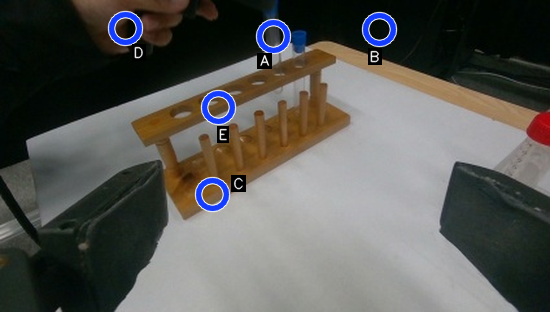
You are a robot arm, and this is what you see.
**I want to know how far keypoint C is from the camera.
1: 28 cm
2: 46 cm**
1: 28 cm

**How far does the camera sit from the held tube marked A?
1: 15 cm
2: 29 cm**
2: 29 cm

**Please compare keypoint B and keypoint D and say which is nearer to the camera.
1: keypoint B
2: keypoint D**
2: keypoint D

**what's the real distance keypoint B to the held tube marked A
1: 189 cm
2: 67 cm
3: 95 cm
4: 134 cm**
4: 134 cm

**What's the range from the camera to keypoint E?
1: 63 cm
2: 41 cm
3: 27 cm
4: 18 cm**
3: 27 cm

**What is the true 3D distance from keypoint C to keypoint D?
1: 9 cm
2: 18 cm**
2: 18 cm

